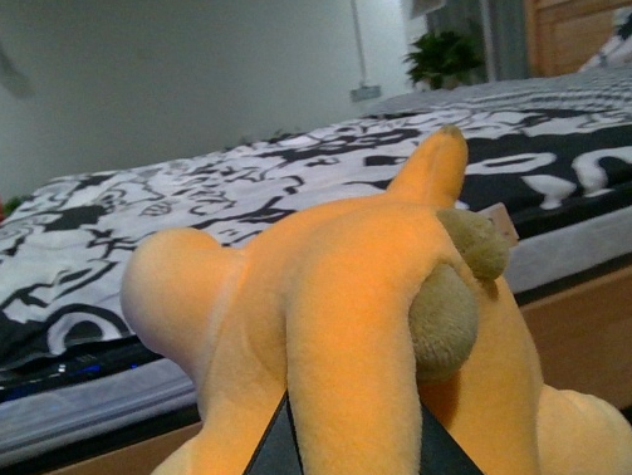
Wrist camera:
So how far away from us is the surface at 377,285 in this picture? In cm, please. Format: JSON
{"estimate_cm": 8.0}
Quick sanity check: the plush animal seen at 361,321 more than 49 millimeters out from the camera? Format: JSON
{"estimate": true}
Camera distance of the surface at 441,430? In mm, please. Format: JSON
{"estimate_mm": 80}
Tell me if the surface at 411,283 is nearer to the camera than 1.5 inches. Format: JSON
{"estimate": false}
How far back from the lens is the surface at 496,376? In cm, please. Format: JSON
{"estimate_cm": 11.3}
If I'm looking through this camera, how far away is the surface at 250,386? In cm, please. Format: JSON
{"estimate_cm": 11.5}
